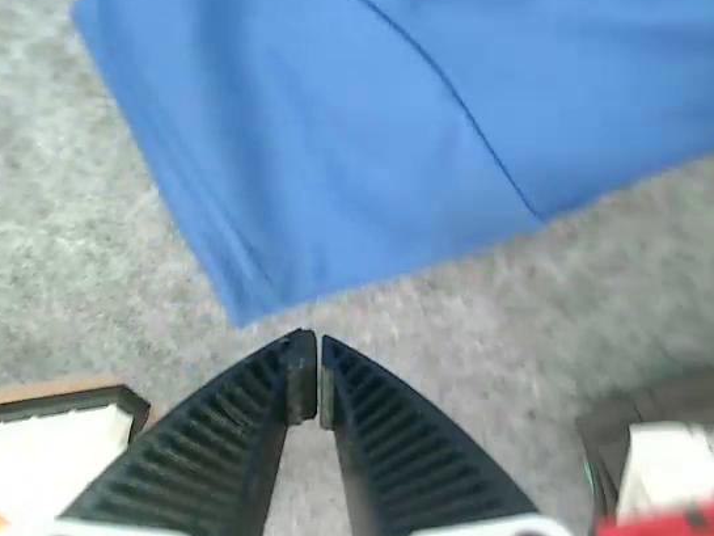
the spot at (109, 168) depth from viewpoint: 177 mm.
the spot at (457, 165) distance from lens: 174 mm.
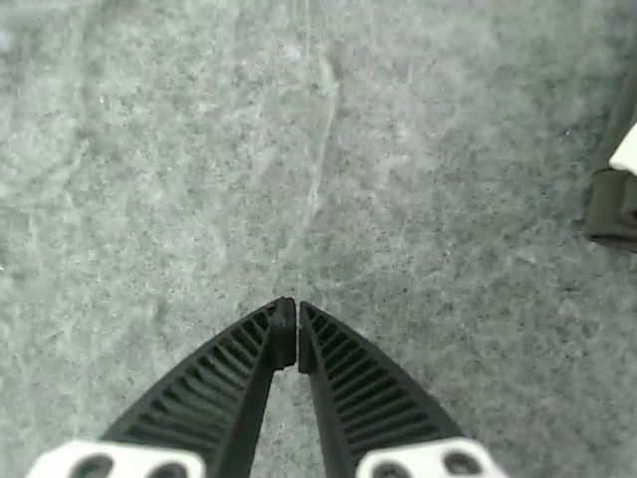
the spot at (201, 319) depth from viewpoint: 140 mm.
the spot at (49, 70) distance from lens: 150 mm.
